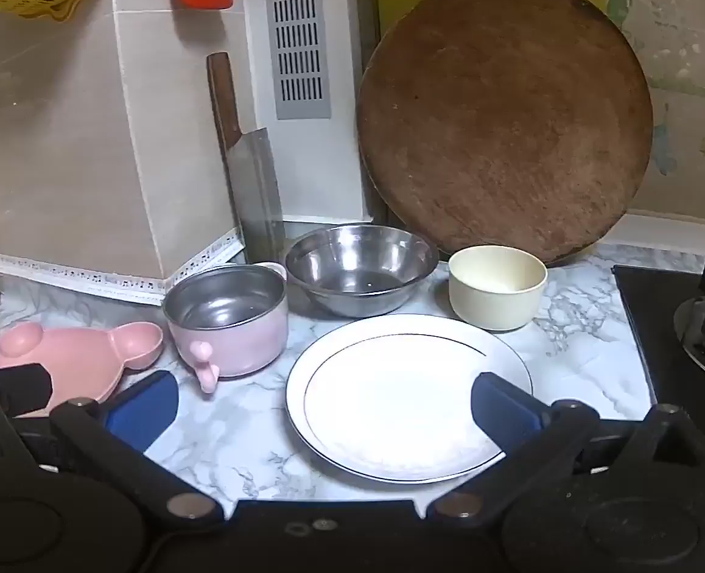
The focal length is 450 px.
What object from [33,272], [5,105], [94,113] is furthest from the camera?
[33,272]

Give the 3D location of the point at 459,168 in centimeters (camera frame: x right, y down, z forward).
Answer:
(13.5, -14.6, 54.4)

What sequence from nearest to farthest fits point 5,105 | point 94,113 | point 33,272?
point 94,113 → point 5,105 → point 33,272

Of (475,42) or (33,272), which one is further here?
(33,272)

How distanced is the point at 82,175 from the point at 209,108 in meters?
0.17

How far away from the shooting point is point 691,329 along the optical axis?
38.0 cm

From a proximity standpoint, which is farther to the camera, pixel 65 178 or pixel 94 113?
pixel 65 178

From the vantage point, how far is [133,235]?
443 millimetres

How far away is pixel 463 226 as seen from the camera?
1.919 feet

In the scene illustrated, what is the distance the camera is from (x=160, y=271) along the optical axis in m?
0.46

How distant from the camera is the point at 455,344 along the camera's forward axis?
16.93 inches

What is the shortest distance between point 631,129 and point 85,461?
593 mm

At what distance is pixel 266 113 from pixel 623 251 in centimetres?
57.8

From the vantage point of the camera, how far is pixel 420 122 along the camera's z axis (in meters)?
0.52

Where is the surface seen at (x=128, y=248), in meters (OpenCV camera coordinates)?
(-0.246, -0.040, 0.455)

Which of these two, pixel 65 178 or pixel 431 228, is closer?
pixel 65 178

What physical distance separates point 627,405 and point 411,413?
0.21 m

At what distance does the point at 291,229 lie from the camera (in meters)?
0.65

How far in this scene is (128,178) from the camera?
40.7cm

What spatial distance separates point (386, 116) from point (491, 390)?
47.3 cm

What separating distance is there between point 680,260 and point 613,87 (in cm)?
32.3

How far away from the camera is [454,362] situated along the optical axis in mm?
414

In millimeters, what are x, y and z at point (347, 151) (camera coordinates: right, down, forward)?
(-6, -178, 582)
